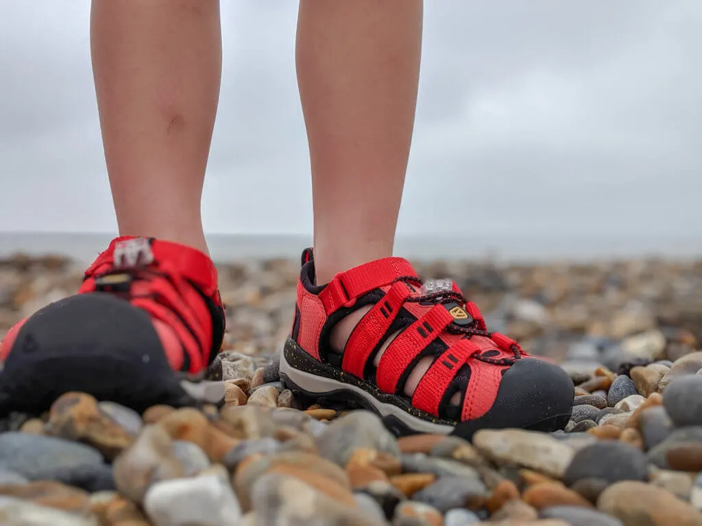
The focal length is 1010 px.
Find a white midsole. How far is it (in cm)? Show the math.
Pixel: (378, 405)
Endpoints: (280, 368), (450, 432)
Size in pixels = √((450 − 280)² + (432 − 368)²) = 182 px
Actual size ≈ 11.5 cm
Distance from the camera = focal length × actual size / size in pixels = 1010 × 11.5 / 182 = 63.8 cm
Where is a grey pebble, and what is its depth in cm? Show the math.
Pixel: (607, 463)
Endpoints: (567, 466), (646, 460)
Size in pixels = √((646 − 567)² + (466 − 460)²) = 79 px
Actual size ≈ 3.7 cm
Distance from the camera = focal length × actual size / size in pixels = 1010 × 3.7 / 79 = 47.3 cm
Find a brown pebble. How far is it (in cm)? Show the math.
Pixel: (87, 424)
Endpoints: (51, 405), (128, 446)
Size in pixels = √((128 − 51)² + (446 − 405)²) = 87 px
Actual size ≈ 4.0 cm
Distance from the camera = focal length × actual size / size in pixels = 1010 × 4.0 / 87 = 46.4 cm
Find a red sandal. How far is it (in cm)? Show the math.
Pixel: (419, 337)
Endpoints: (295, 314), (571, 409)
Size in pixels = √((571 − 295)² + (409 − 314)²) = 292 px
Actual size ≈ 17.2 cm
Distance from the camera = focal length × actual size / size in pixels = 1010 × 17.2 / 292 = 59.5 cm
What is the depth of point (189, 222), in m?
0.592
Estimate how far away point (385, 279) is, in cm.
62.2
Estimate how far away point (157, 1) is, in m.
0.572
